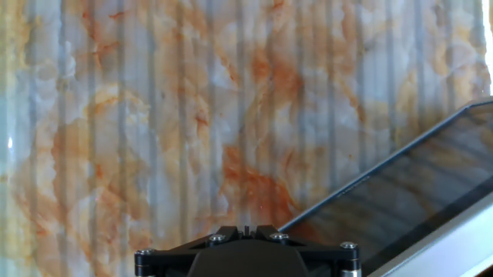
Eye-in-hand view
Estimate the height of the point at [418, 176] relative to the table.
It's 0 millimetres up.
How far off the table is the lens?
It's 465 millimetres up.
